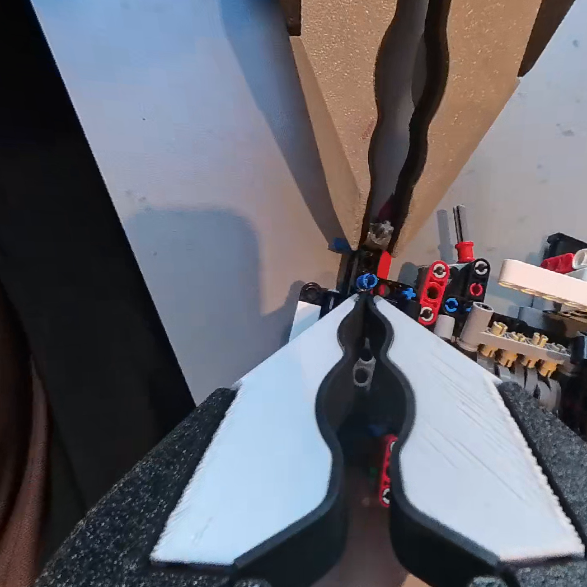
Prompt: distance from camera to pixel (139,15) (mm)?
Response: 195 mm

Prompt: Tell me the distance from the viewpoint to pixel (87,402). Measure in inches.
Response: 9.7 in

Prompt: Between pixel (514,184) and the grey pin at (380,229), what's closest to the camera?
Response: the grey pin at (380,229)

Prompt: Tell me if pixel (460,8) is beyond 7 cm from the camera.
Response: yes

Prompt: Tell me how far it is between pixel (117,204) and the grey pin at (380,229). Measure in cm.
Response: 9.7 cm

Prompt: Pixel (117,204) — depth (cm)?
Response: 18.3 cm

